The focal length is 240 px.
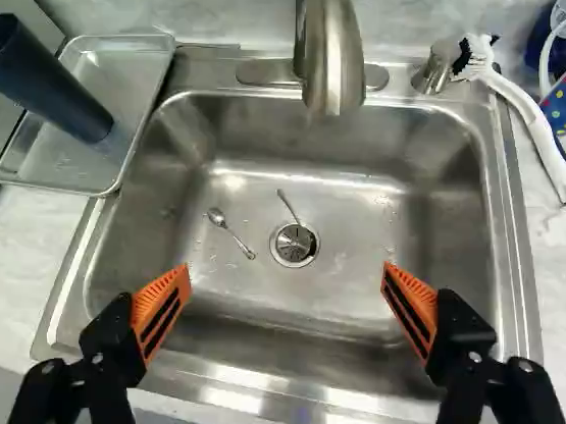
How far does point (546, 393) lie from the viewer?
3.38 inches

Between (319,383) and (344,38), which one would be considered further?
(319,383)

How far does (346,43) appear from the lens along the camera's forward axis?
18.0 centimetres

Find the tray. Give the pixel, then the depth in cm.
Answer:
(61, 166), 40.8 cm

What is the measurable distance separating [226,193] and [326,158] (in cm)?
25.0

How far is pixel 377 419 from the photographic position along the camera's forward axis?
0.882 ft

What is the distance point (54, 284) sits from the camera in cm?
34.3

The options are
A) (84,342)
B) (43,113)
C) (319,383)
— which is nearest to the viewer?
(84,342)

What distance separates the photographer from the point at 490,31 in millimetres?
376

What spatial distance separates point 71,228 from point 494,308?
0.594 m

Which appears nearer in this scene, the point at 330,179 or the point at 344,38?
the point at 344,38

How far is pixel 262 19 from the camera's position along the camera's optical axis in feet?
1.393

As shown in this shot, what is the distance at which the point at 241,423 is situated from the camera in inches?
10.92

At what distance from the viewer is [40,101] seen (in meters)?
0.321

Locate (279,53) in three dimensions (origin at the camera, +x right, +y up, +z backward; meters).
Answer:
(-0.006, 0.289, -0.445)

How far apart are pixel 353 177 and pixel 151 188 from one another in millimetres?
425

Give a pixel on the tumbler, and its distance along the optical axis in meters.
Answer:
[38, 81], 0.302 meters

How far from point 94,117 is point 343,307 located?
56.3 cm

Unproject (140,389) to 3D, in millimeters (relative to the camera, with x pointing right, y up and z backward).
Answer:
(-176, -219, -294)
